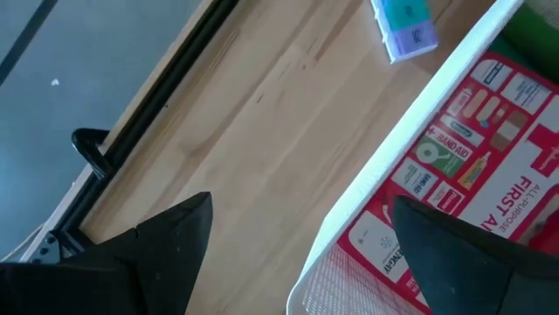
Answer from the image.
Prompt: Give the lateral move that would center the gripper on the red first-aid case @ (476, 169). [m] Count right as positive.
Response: 0.172

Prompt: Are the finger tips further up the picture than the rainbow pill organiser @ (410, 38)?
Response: no

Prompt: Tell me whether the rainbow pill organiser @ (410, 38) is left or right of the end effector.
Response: right

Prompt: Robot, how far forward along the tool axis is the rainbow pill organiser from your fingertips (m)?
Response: 0.273

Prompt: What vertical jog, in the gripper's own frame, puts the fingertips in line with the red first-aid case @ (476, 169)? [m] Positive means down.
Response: 0.042

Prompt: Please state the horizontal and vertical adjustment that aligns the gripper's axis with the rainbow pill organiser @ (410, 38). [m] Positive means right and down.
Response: 0.145, -0.077

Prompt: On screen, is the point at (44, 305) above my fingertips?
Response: no

